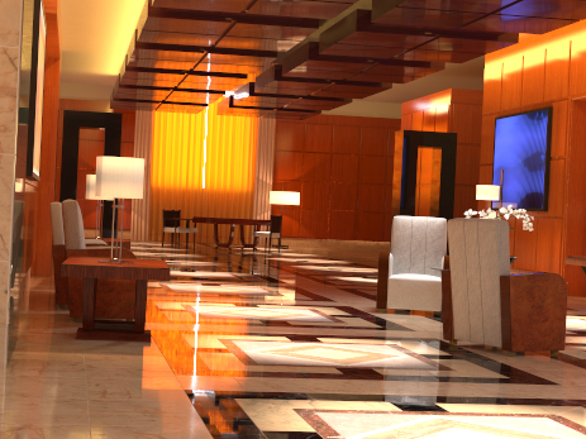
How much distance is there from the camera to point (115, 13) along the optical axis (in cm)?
1882

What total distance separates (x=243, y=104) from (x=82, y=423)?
20.2 metres

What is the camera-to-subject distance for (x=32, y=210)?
34.9 feet

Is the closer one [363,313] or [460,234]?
[460,234]

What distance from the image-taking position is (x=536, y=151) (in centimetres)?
1613

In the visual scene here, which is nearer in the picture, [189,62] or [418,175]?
[189,62]

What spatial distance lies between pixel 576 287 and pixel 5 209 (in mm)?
10666

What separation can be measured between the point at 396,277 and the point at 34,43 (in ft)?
14.4

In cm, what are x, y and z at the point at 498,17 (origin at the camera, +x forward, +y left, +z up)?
(1290, -232, 230)

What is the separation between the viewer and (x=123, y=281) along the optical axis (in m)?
8.76

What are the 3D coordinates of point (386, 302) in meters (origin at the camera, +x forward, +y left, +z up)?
(11.10, -0.91, -0.82)

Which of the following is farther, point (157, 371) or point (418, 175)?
point (418, 175)

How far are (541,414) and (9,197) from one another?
10.0ft

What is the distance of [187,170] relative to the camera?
30.6 meters

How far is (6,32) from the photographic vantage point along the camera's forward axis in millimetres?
6154

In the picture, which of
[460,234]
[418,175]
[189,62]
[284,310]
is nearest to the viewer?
[460,234]

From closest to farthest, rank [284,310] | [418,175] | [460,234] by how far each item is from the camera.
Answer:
[460,234] < [284,310] < [418,175]

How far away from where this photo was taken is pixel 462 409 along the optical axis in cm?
567

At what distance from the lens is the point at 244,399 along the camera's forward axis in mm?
5607

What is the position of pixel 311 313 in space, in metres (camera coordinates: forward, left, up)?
(10.69, -0.18, -0.89)

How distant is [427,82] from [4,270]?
21.5 metres

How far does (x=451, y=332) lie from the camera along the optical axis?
8.49m

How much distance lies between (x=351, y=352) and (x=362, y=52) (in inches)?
353
